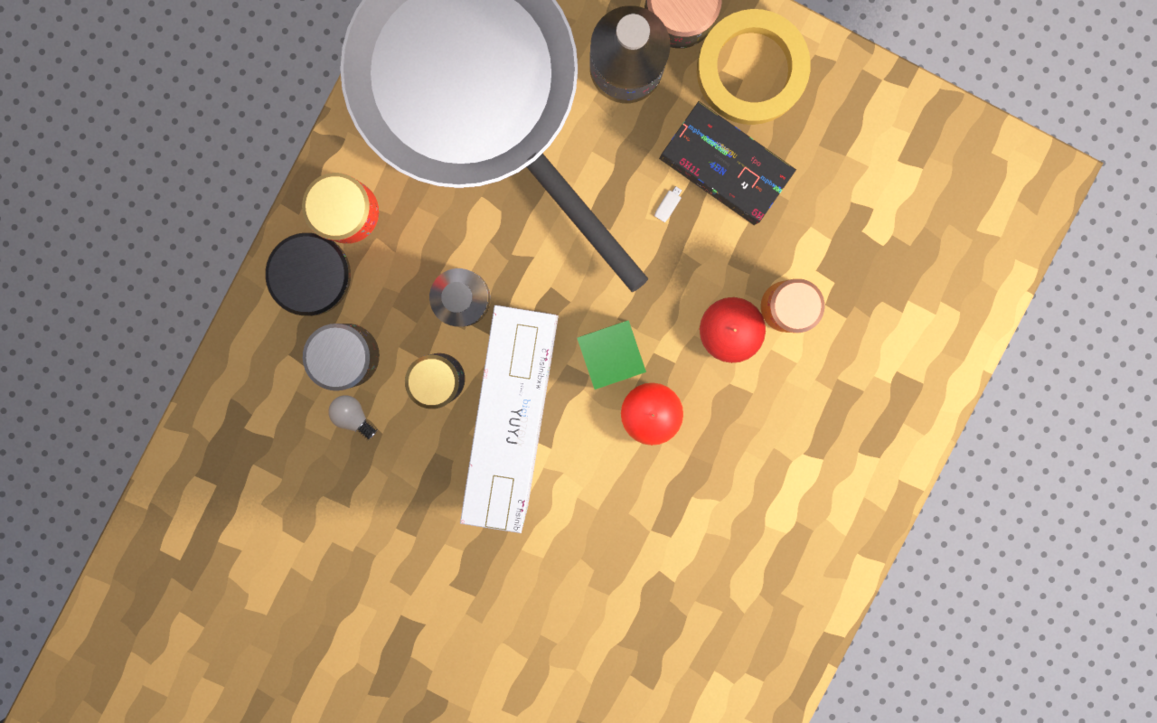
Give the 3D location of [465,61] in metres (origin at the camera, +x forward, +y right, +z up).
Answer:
(2.426, -0.116, 0.309)

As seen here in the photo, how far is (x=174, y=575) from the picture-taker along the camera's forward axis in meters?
2.439

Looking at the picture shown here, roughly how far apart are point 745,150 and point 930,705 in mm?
1136

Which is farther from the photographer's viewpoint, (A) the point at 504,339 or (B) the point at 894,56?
(B) the point at 894,56

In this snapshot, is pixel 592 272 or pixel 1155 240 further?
pixel 1155 240

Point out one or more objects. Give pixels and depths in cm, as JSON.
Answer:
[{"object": "can", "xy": [340, 208], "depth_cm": 231.1}, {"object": "bulb", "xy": [350, 416], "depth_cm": 240.4}]

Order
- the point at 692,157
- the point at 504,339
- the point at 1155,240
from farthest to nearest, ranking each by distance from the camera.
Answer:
the point at 1155,240 → the point at 692,157 → the point at 504,339

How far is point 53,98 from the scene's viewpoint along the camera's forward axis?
3.196m

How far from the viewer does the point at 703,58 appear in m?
2.382

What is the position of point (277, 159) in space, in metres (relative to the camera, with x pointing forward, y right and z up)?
(3.197, -0.408, 0.274)

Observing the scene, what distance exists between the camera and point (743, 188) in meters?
2.355

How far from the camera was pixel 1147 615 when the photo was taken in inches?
126.31

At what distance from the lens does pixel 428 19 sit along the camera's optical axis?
2.425 meters

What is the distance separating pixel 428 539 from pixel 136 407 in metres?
0.893

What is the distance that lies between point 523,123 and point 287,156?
84.1 cm

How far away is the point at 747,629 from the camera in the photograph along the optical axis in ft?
8.007

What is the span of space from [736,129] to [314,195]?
424mm

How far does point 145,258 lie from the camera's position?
319.9cm
